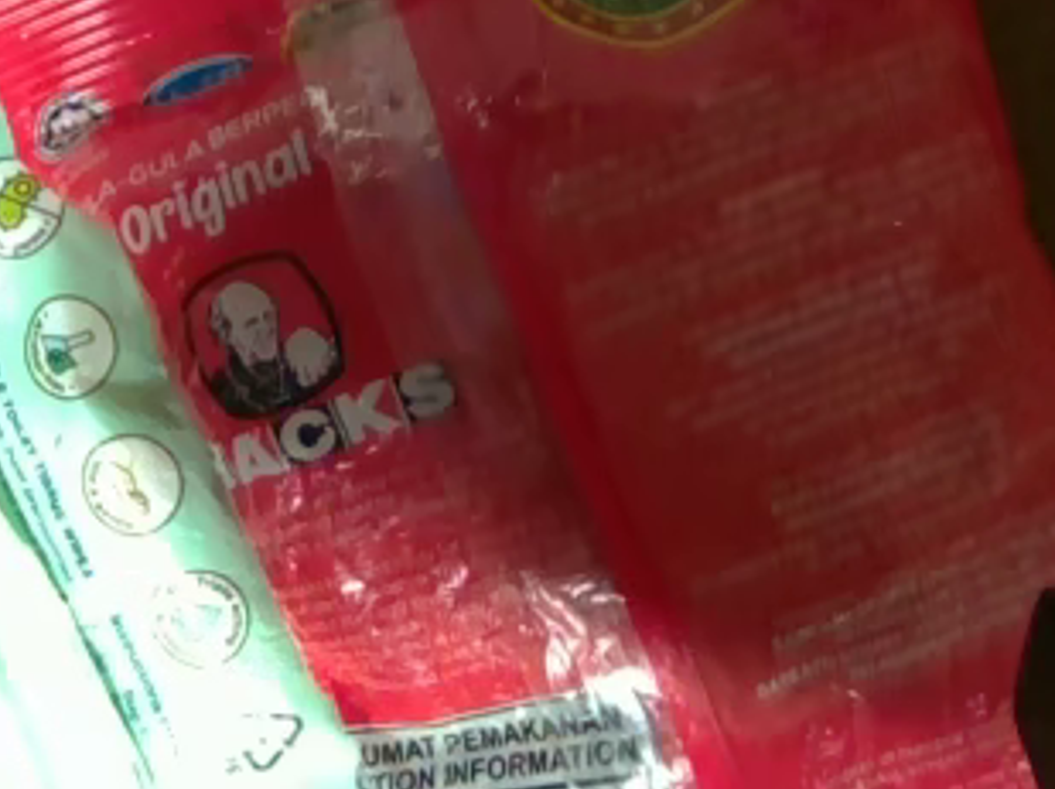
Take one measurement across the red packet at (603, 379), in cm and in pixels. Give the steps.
True size ≈ 9.2 cm
Opposite edges: (237, 498), (1029, 241)
Size in the image = sqrt((1029 - 237)^2 + (498 - 241)^2) = 833 px
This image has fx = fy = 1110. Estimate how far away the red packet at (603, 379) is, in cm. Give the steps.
Distance from the camera = focal length * true size / size in the image = 1110 * 9.2 / 833 = 12.3 cm
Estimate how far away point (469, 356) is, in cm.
11.9
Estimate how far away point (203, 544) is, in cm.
13.8
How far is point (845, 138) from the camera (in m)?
0.12
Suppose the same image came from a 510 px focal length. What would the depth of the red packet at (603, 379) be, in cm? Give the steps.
Distance from the camera = focal length * true size / size in the image = 510 * 9.2 / 833 = 5.6 cm
